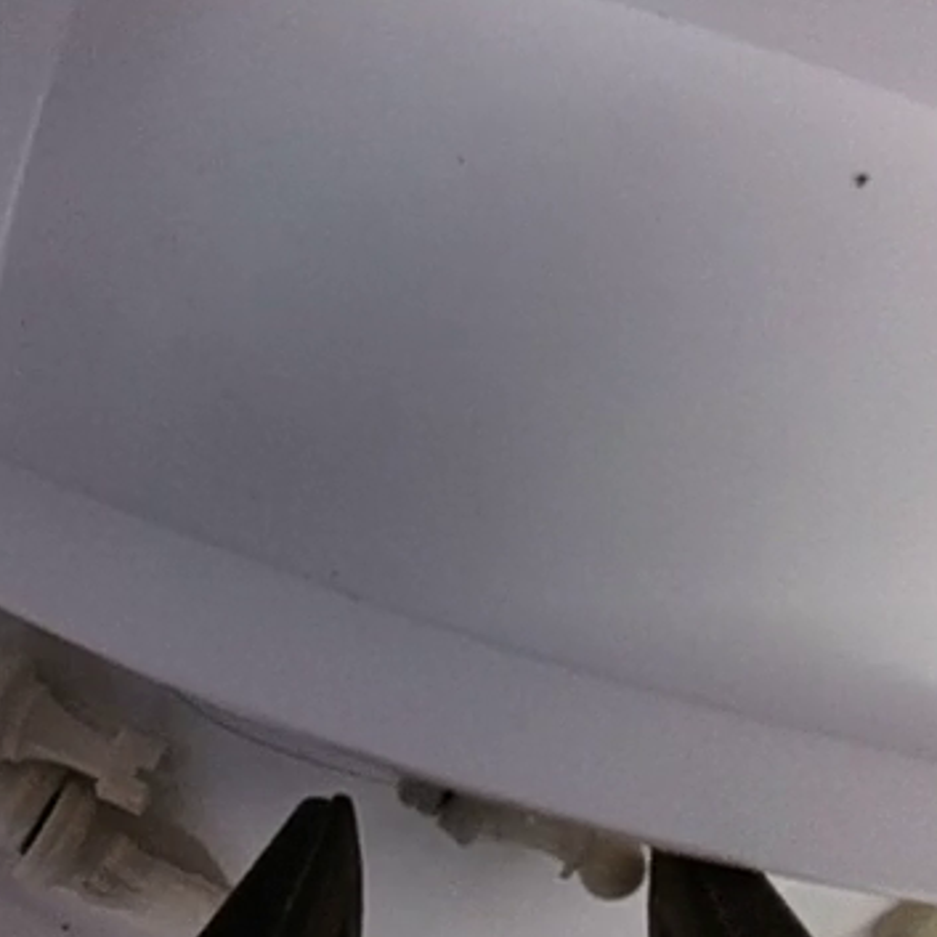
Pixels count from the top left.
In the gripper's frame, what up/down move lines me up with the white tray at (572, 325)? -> Go 49 millimeters up.
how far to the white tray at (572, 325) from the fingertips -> That's about 59 millimeters.
